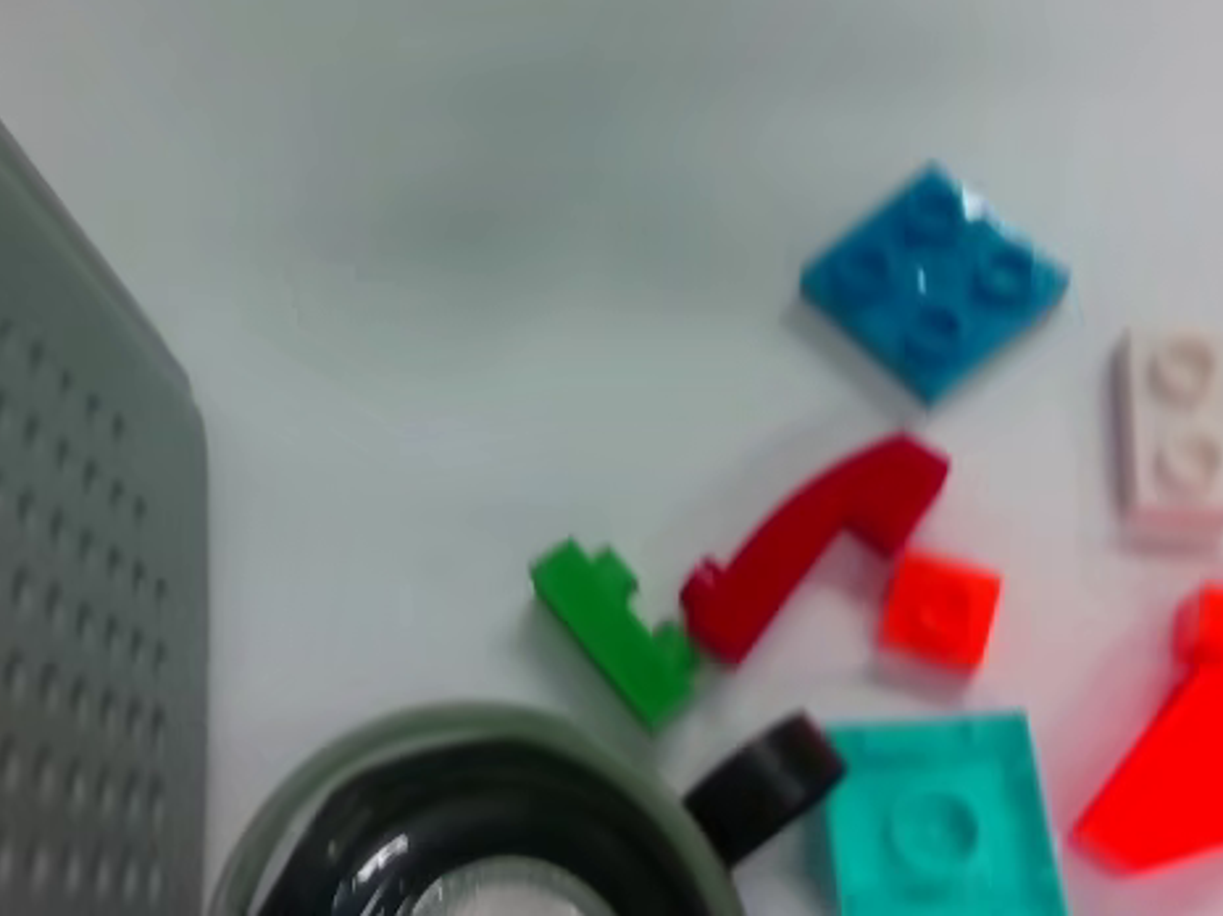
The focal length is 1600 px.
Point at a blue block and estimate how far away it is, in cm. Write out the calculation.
Position in the image: (929, 282)
Opposite edges: (863, 221), (1001, 343)
Size in the image = sqrt((1001 - 863)^2 + (343 - 221)^2) = 184 px
Actual size ≈ 3.1 cm
Depth = focal length * actual size / size in the image = 1600 * 3.1 / 184 = 27.0 cm
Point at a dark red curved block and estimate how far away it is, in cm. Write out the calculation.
Position in the image: (882, 488)
Opposite edges: (690, 632), (940, 454)
Size in the image = sqrt((940 - 690)^2 + (632 - 454)^2) = 307 px
Actual size ≈ 5.0 cm
Depth = focal length * actual size / size in the image = 1600 * 5.0 / 307 = 26.1 cm
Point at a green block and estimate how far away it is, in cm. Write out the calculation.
Position in the image: (585, 588)
Opposite edges: (556, 549), (686, 705)
Size in the image = sqrt((686 - 556)^2 + (705 - 549)^2) = 203 px
Actual size ≈ 3.2 cm
Depth = focal length * actual size / size in the image = 1600 * 3.2 / 203 = 25.2 cm
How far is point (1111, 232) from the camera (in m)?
0.279
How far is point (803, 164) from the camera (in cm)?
29.6
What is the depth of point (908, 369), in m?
0.270
